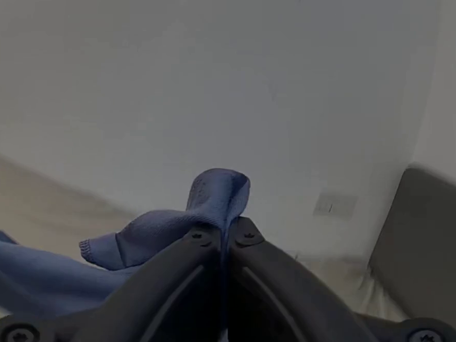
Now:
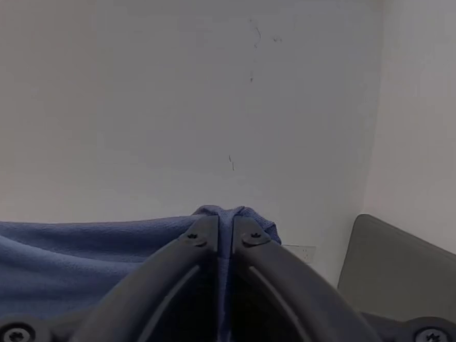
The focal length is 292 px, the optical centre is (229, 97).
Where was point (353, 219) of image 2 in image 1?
[401, 170]
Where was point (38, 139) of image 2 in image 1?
[49, 60]
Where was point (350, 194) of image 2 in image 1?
[399, 144]
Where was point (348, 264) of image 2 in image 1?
[392, 219]
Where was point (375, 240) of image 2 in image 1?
[426, 194]
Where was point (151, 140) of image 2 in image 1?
[178, 61]
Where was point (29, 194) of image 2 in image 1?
[35, 123]
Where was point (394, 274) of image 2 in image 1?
[450, 240]
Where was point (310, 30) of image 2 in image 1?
out of view
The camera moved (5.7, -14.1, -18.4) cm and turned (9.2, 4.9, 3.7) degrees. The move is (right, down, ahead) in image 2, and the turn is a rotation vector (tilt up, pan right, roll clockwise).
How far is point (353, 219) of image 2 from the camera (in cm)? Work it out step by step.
Same point in image 1: (401, 170)
Lens distortion: too large to triangulate
Depth by eye ≈ 128.2 cm
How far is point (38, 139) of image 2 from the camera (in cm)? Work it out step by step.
Same point in image 1: (49, 60)
Lens distortion: too large to triangulate
Depth by eye ≈ 123.8 cm
